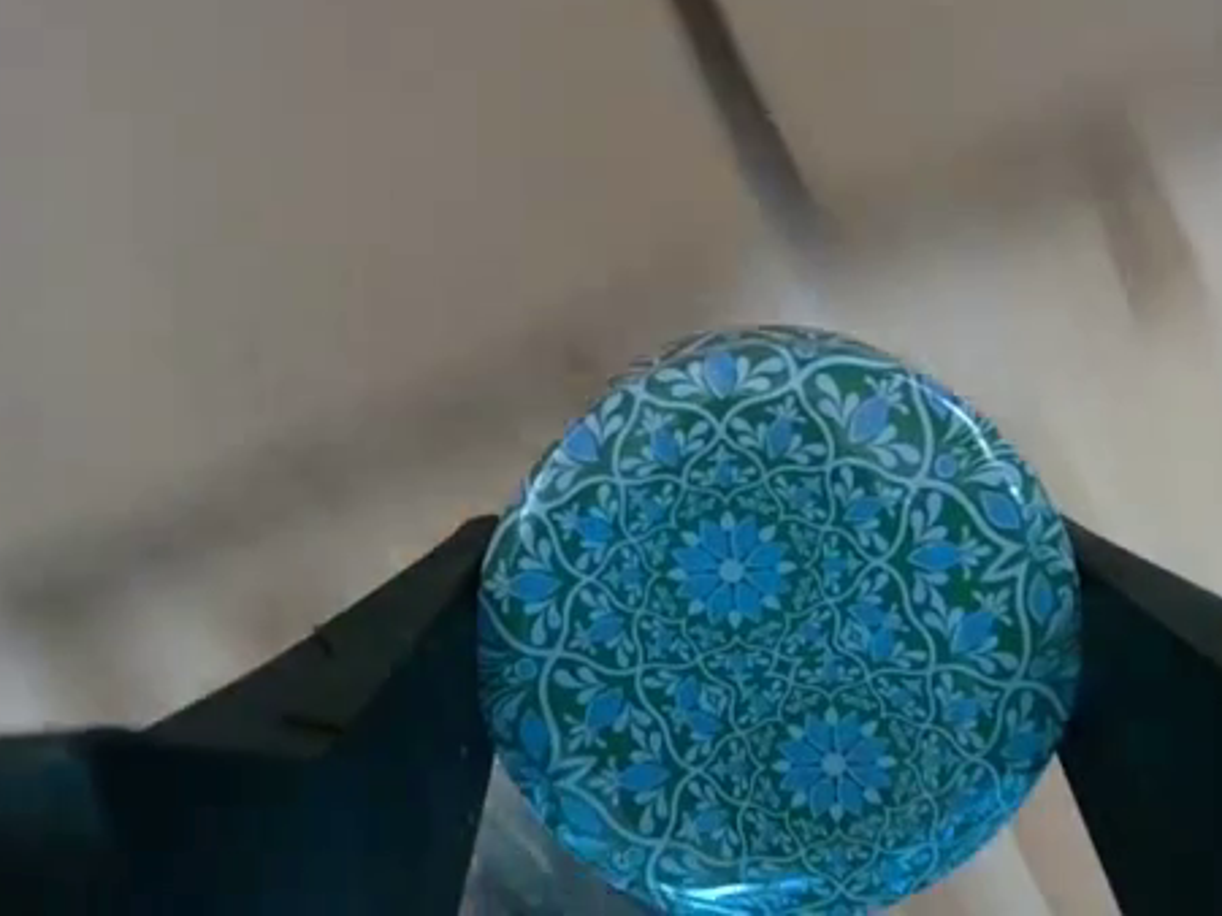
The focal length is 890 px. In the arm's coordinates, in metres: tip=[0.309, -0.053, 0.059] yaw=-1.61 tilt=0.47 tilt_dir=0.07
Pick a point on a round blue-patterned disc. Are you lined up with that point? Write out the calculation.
Round blue-patterned disc: pixel (773, 616)
Going straight down, the gripper lands at: (773, 582)
Error right in the picture ≈ -0.001 m
Error up in the picture ≈ -0.002 m
Picture right, in the arm's axes = (cos(yaw), sin(yaw)) = (cos(-1.61), sin(-1.61)) = (-0.039, -0.999)
Picture up, in the arm's axes = (-sin(yaw), cos(yaw)) = (0.999, -0.039)
Move = error right × picture right + error up × picture up = -0.001 × (-0.039, -0.999) + (-0.002) × (0.999, -0.039) = (-0.002, 0.001) m
Target = tip + move = (0.309, -0.053) + (-0.002, 0.001) = (0.307, -0.052) m
Length of the move = √((-0.002)² + 0.001²) = 0.002 m
Lined up (within 0.02 m)? 0.002 < 0.02, so yes
